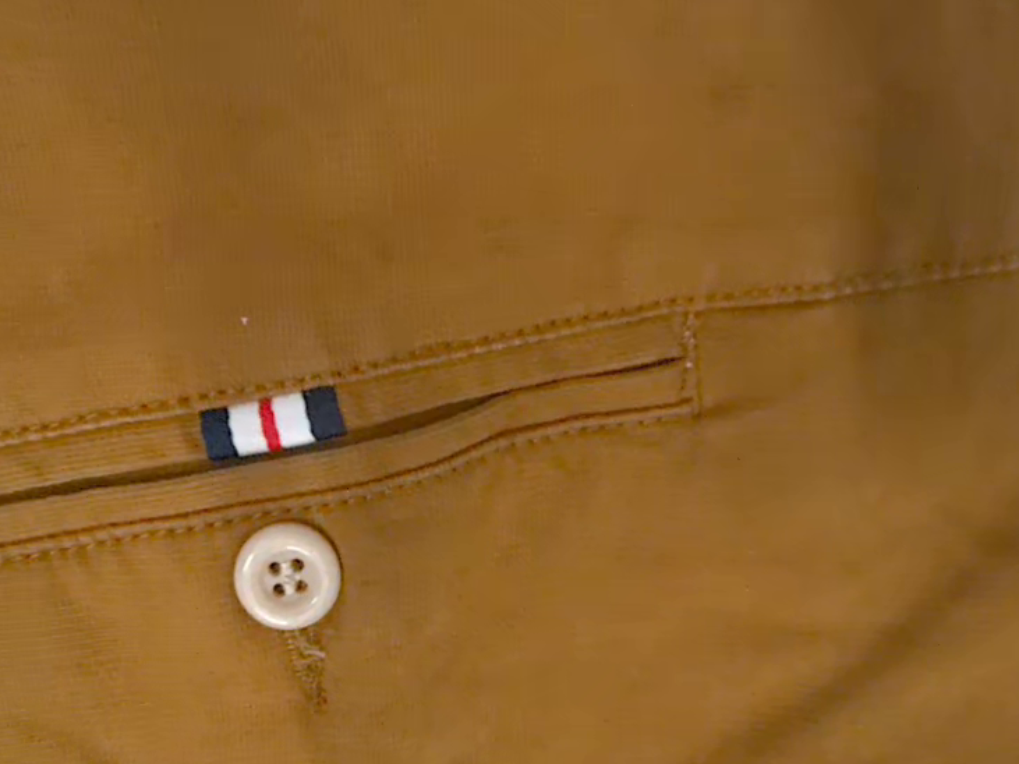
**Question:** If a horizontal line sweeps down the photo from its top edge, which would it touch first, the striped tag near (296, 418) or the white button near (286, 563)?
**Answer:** The striped tag

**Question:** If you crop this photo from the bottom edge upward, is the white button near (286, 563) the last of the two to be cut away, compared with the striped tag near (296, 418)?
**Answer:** No

